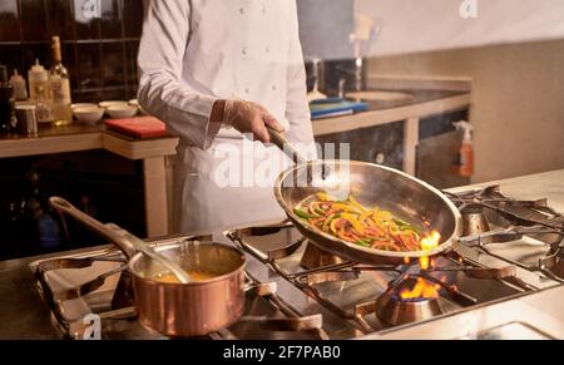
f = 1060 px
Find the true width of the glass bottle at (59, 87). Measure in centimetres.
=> 6.7 cm
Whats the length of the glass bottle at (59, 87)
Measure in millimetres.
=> 290 mm
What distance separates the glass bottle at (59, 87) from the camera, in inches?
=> 137.3 in
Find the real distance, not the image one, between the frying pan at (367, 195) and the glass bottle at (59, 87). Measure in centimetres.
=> 175.5 cm
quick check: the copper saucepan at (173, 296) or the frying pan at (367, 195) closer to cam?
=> the copper saucepan
